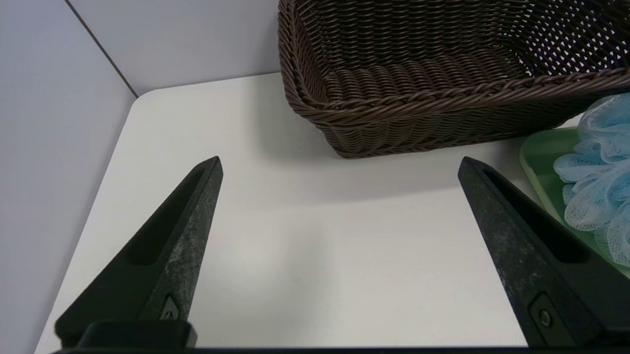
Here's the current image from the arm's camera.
Tell me: the dark basket located at 418,73 or the pouf located at 598,167, which is nearer the camera? Answer in a sentence.
Answer:
Between the dark basket located at 418,73 and the pouf located at 598,167, the one that comes first in depth is the pouf.
camera to pixel 485,212 distance pls
Roughly is fine. Tell me briefly.
Answer:
In camera coordinates, pixel 485,212 has a depth of 10cm.
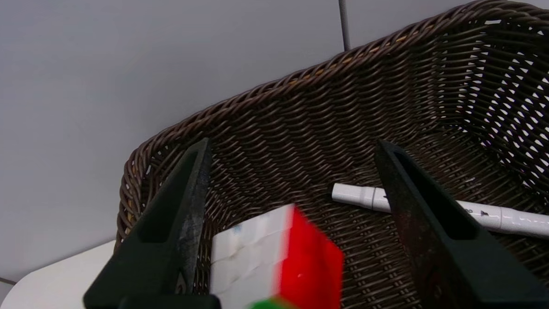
Tell me: pixel 460,67 or the white marker located at 507,219, which is nearer the camera? Answer in a sentence.
Answer:
Between pixel 460,67 and the white marker located at 507,219, the one that comes first in depth is the white marker located at 507,219.
camera to pixel 105,230 distance pls
Roughly is fine. Tell me briefly.
Answer:
In camera coordinates, pixel 105,230 has a depth of 30cm.
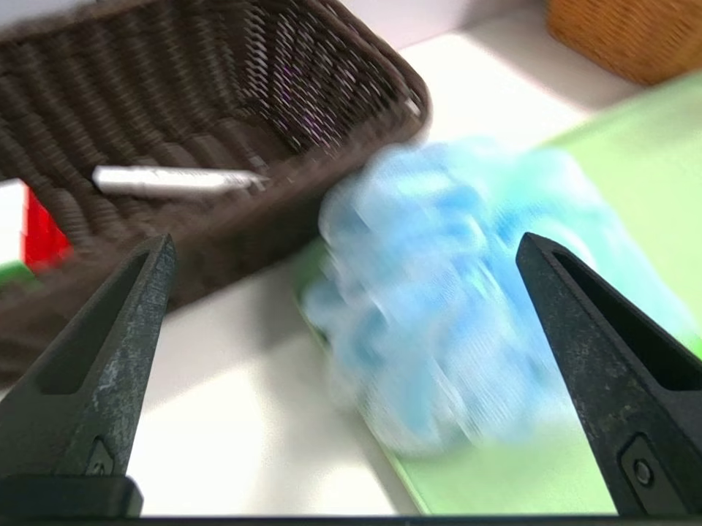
Tell me: the pouf located at 461,292 or the white pen located at 169,179, which is nearer the camera? Answer in a sentence.
Answer:
Between the pouf located at 461,292 and the white pen located at 169,179, the one that comes first in depth is the pouf.
camera to pixel 374,78 distance pls
Roughly is fine. Tell me briefly.
Answer:
In camera coordinates, pixel 374,78 has a depth of 24cm.
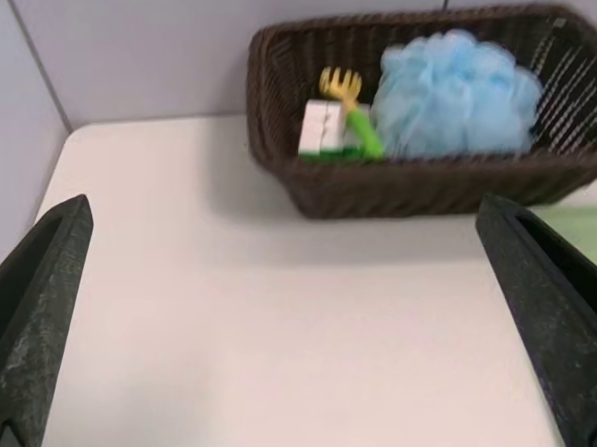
Tell me: the green handle located at 355,115 or pixel 572,436, which is nearer the camera? Answer in a sentence.
Answer:
Between the green handle located at 355,115 and pixel 572,436, the one that comes first in depth is pixel 572,436.
camera to the white cube located at 322,129 distance pls
Roughly is fine. Answer in a sentence.
Answer:
In camera coordinates, the white cube located at 322,129 has a depth of 49cm.
